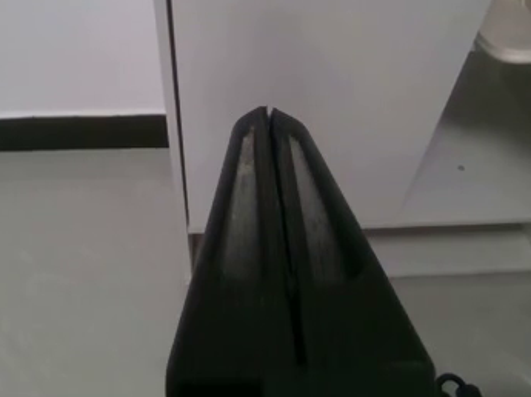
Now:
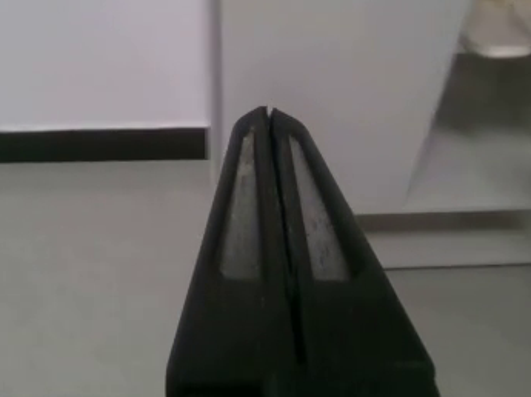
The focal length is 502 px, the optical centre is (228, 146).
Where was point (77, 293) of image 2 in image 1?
[31, 307]
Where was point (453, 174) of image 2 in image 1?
[452, 182]
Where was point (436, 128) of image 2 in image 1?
[440, 131]
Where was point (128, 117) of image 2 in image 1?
[90, 105]
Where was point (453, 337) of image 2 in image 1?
[443, 360]
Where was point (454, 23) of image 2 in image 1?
[466, 28]
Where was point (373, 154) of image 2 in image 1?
[360, 172]
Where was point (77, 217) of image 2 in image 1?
[34, 218]
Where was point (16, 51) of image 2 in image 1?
out of view
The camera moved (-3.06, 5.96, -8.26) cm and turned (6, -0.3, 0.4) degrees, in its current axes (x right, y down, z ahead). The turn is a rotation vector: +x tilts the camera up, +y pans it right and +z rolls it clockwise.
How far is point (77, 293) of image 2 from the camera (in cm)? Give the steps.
Match in image 1: (31, 307)
Lens distortion: small
With the camera's turn undone = (31, 307) rotated by (-6, 0.3, -0.4) degrees = (27, 368)
Disparity in y = 368 - 293 = 75 px
Pixels from centre = 368 - 146 = 222 px
Depth = (focal length · move down - pixels from centre · move ahead) / disparity = (502 · 5.96 - 222 · (-8.26)) / 75 = (2991.92 - (-1833.72)) / 75 = 4825.64 / 75 = 64.3 cm
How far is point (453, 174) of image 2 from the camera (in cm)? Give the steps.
Match in image 1: (452, 182)
Lens distortion: small
With the camera's turn undone = (452, 182) rotated by (-6, 0.3, -0.4) degrees = (459, 234)
Disparity in y = 234 - 174 = 60 px
Pixels from centre = 234 - 146 = 88 px
Depth = (focal length · move down - pixels from centre · move ahead) / disparity = (502 · 5.96 - 88 · (-8.26)) / 60 = (2991.92 - (-726.88)) / 60 = 3718.8 / 60 = 62.0 cm
